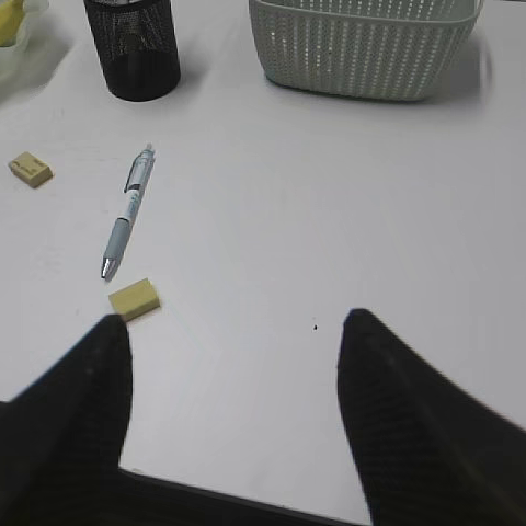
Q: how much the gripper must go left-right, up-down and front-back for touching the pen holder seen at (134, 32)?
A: 80 millimetres to the left, 46 millimetres up and 397 millimetres forward in the gripper frame.
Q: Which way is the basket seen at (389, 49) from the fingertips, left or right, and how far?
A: It's 133 millimetres to the right.
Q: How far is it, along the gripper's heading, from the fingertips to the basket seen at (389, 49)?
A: 367 millimetres in the pointing direction.
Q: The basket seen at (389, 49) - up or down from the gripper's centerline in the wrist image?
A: Go up to aim at the basket seen at (389, 49).
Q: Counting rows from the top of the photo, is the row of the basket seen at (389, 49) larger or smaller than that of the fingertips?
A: The row number is smaller for the basket seen at (389, 49).
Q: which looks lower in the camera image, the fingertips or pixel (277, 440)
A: In the camera image, pixel (277, 440) appears lower than the fingertips.
